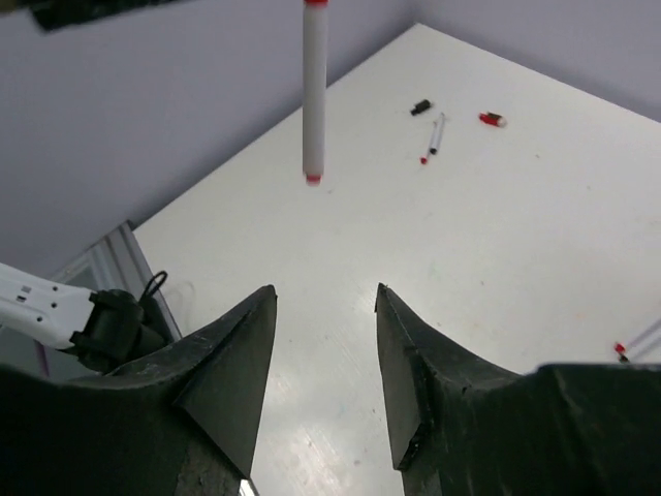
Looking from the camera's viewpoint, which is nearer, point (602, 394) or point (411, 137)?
point (602, 394)

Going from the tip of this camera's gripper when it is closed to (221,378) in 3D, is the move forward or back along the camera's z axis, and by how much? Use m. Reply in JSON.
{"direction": "back", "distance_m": 0.065}

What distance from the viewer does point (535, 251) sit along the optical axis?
505 millimetres

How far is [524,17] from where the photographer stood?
2.076 ft

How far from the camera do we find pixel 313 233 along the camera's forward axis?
0.62 meters

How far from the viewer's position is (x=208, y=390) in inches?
3.02

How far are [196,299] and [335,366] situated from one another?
0.823 ft

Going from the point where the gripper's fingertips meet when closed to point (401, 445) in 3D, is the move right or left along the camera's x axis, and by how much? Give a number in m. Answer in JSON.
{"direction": "right", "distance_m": 0.019}

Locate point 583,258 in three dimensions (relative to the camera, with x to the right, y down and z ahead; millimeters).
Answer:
(293, 16, 483)

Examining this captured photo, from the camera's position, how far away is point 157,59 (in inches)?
24.40

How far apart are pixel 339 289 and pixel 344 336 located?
6.7cm

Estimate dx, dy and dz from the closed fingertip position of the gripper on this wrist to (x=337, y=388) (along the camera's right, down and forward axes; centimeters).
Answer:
(0.3, 15.2, 33.8)

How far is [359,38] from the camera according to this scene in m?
0.81

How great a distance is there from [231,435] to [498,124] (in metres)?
0.64

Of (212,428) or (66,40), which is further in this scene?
(66,40)

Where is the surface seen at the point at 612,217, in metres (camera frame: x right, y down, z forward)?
(0.341, -0.035, 0.499)

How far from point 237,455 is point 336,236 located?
20.14 inches

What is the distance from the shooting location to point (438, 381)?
6.5cm

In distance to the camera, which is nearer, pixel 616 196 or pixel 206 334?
pixel 206 334

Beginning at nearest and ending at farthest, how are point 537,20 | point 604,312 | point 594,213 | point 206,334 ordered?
1. point 206,334
2. point 604,312
3. point 594,213
4. point 537,20

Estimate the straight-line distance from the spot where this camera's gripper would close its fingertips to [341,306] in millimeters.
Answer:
397

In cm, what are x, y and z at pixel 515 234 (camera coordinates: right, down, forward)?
(23.0, -1.5, 52.4)

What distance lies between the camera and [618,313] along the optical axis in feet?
1.45

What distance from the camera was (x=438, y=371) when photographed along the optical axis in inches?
2.84

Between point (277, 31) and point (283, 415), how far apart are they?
618 millimetres

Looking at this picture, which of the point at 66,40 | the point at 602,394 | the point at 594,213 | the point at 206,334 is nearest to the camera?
the point at 602,394

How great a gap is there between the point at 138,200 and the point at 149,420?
0.78 meters
